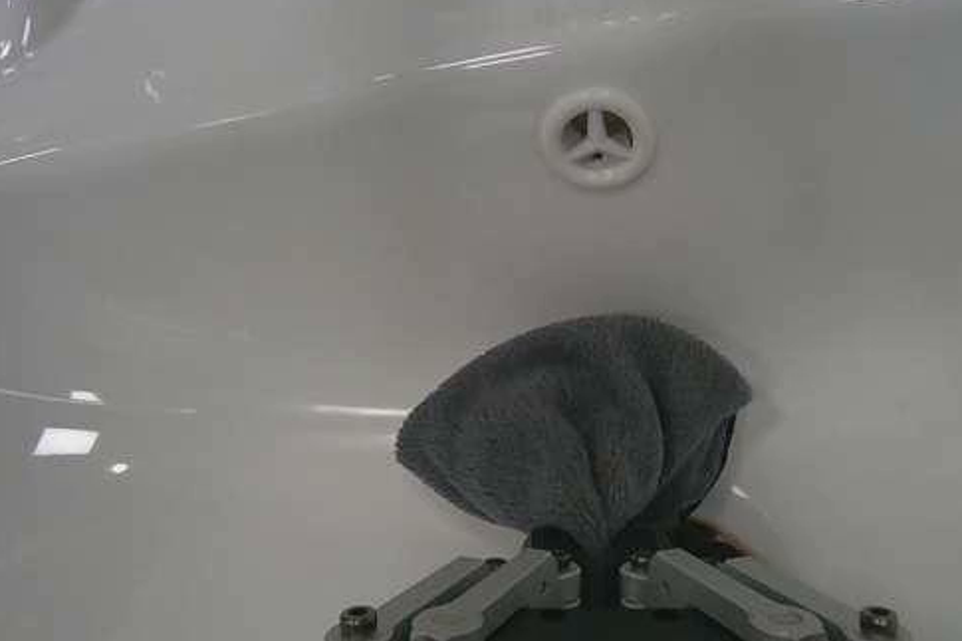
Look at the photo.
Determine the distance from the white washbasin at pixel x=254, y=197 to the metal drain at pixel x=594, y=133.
Best guess: 10.0 cm.

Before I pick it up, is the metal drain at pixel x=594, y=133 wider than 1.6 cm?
Yes.

